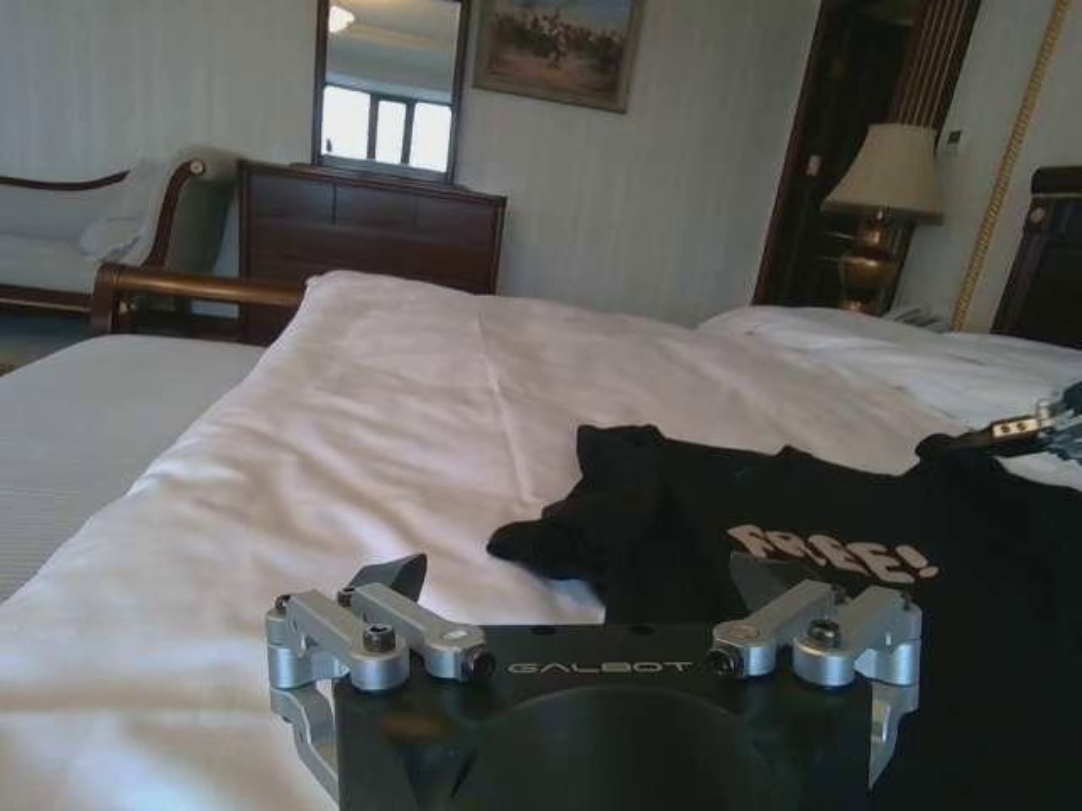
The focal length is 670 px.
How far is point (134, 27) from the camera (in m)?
2.977
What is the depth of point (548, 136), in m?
3.436
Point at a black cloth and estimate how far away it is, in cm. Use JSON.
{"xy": [983, 541], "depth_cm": 57.0}
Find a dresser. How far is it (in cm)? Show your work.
Location: (313, 220)
Edge pixels: (240, 220), (500, 237)
Size in pixels = sqrt((500 - 240)^2 + (237 - 220)^2) = 261 px
Physical size: about 112.8 cm
Distance = focal length * physical size / size in pixels = 670 * 112.8 / 261 = 289.6 cm
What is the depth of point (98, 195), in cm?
300.7
